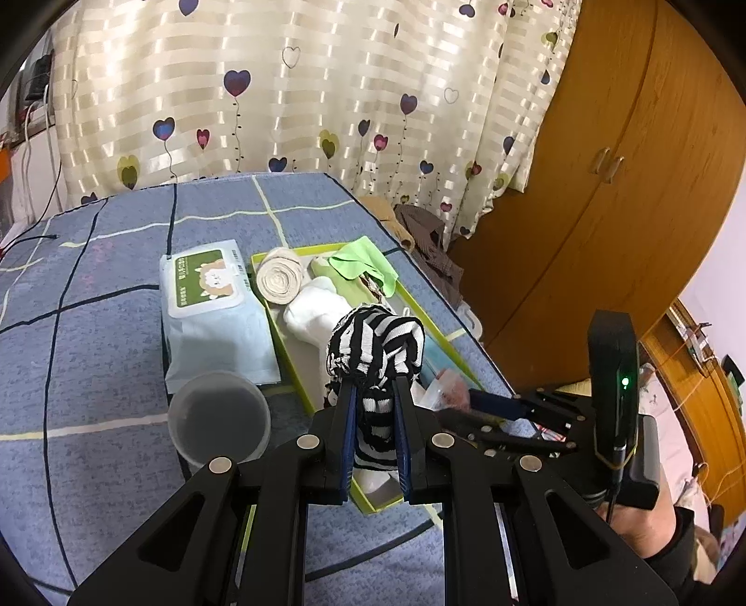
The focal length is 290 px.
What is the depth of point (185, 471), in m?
0.161
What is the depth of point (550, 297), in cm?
84.0
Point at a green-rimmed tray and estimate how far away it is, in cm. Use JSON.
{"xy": [299, 368], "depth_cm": 23.6}
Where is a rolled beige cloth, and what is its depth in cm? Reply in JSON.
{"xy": [280, 280], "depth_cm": 26.0}
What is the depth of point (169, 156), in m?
0.398
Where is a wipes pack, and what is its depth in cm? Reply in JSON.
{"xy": [210, 299], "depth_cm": 19.4}
